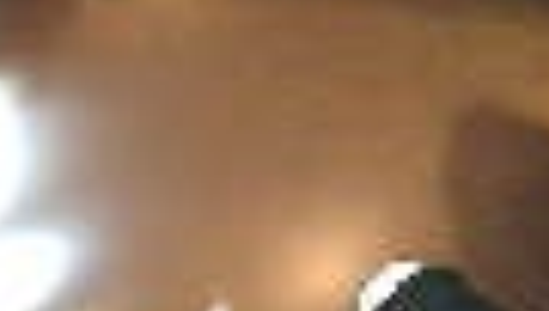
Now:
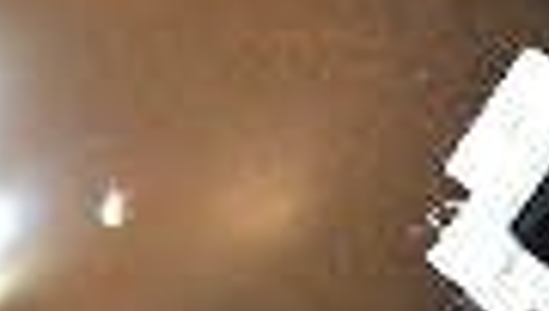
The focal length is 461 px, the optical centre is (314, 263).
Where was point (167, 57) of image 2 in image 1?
[272, 194]
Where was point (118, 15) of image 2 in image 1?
[229, 151]
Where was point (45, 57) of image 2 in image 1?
[157, 172]
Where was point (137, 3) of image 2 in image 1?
[247, 145]
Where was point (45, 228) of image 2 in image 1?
[142, 309]
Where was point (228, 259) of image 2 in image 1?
out of view
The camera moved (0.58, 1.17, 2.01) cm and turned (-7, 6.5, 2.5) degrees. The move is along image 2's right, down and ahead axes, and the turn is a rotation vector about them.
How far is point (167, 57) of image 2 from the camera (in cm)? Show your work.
In image 1: (272, 194)
Lens distortion: too large to triangulate
Depth by eye: about 8.4 cm
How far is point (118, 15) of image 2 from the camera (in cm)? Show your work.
In image 1: (229, 151)
Lens distortion: too large to triangulate
Depth by eye: about 8.4 cm
